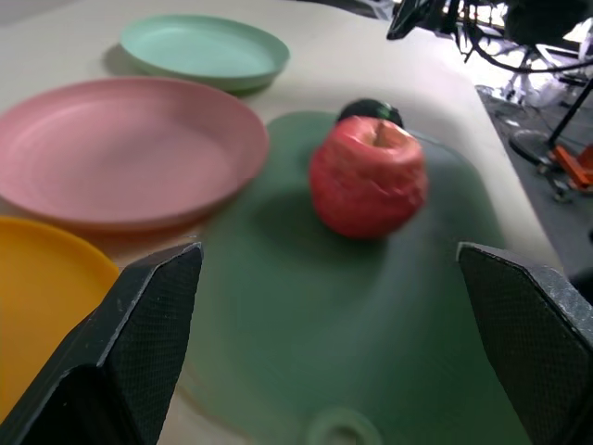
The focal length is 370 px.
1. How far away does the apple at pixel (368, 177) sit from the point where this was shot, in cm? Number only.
20.4
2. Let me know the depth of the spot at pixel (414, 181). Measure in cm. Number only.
21.3
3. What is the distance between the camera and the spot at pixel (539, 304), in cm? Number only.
6.7
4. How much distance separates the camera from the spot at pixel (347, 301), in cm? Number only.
21.3
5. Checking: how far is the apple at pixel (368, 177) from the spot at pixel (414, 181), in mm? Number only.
30
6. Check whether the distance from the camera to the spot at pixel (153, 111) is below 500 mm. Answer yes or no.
yes
